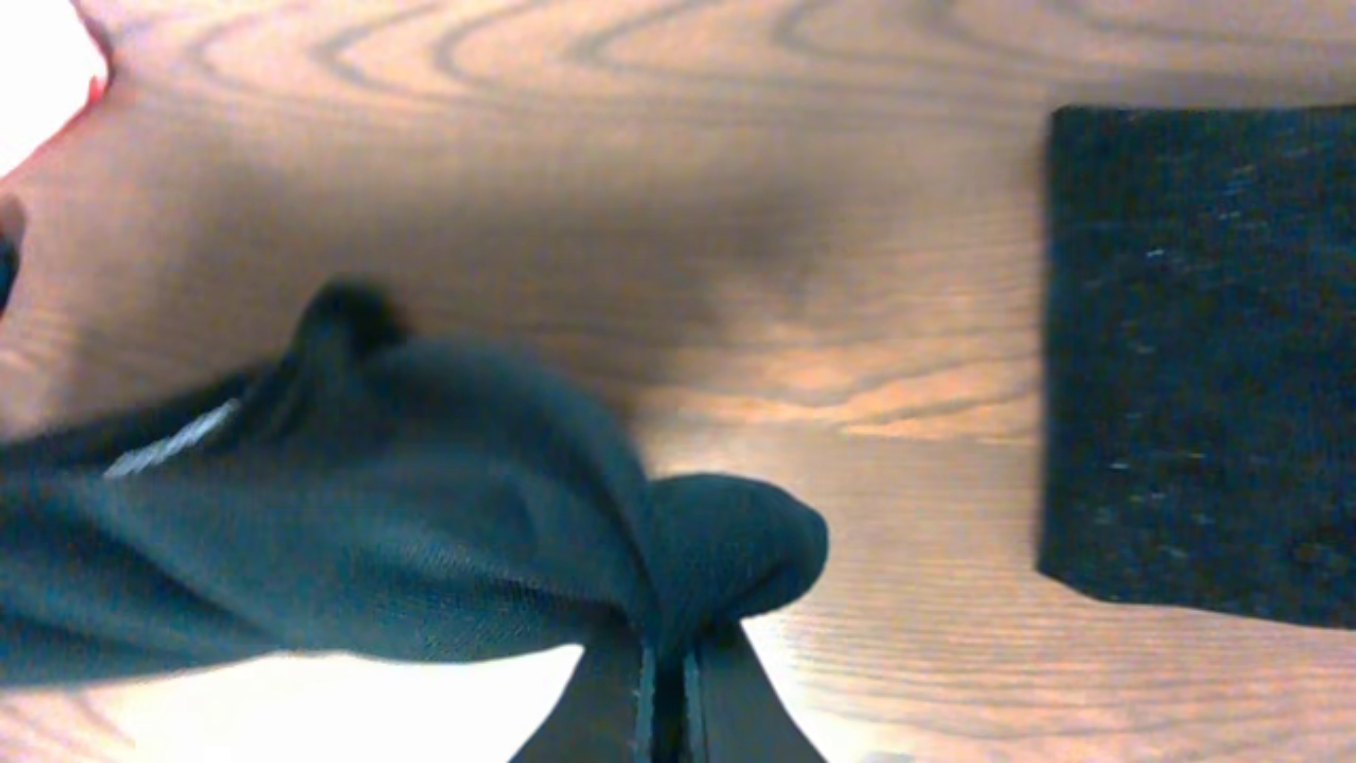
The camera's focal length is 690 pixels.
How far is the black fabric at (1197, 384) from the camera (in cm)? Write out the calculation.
True span ≈ 24.9 cm
Edges: (1197, 113), (1197, 607)
Span in the image = 607 - 113 = 494 px
Depth = focal length × true span / span in the image = 690 × 24.9 / 494 = 34.8 cm
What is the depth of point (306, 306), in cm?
48.2
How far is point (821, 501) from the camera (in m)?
0.412
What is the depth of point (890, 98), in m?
0.432
